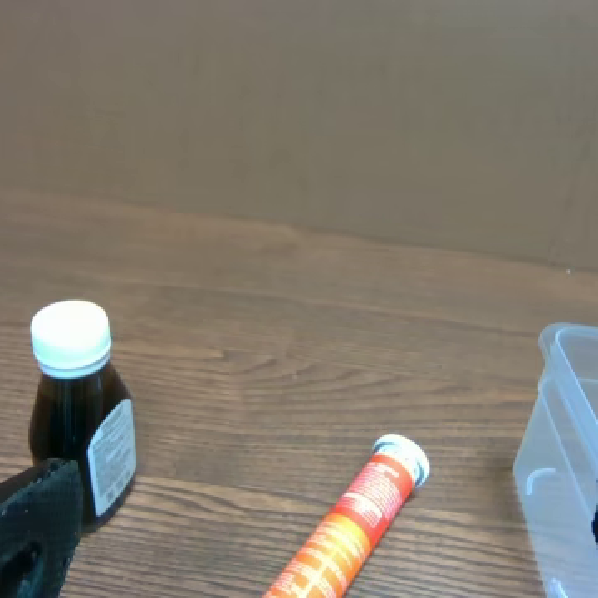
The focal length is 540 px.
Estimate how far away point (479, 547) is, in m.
0.28
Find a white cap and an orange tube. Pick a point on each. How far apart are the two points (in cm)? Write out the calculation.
White cap: pixel (72, 326), depth ~ 21.6 cm
Orange tube: pixel (323, 570), depth ~ 22.8 cm
Offset in the image plane ~ 14.4 cm
Depth offset = 22.8 - 21.6 = 1.2 cm
Straight-line distance = sqrt(offset in the image plane**2 + depth offset**2) = sqrt(14.4**2 + 1.2**2) = 14.4 cm
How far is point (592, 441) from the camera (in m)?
0.22
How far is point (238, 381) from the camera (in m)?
0.37
